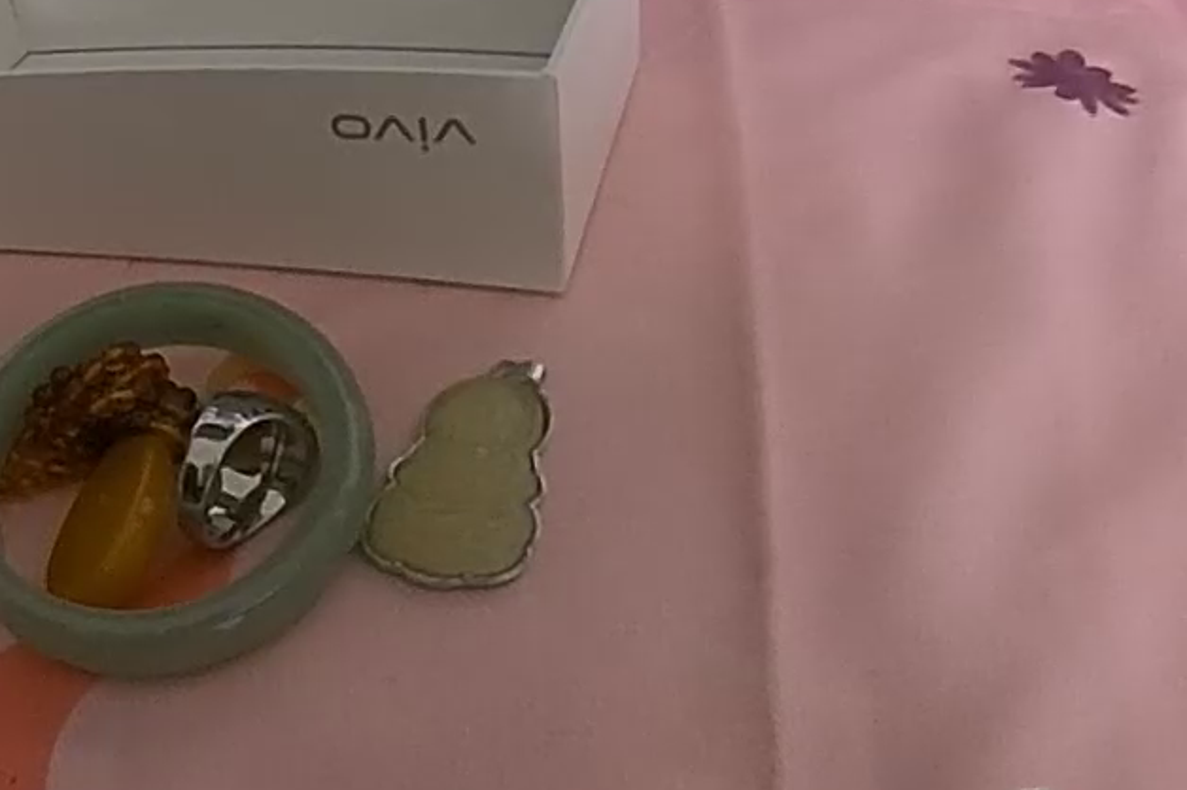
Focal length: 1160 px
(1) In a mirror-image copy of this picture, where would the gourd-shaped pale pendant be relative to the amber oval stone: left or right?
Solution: left
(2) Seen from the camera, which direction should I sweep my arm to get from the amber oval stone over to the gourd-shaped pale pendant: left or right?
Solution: right
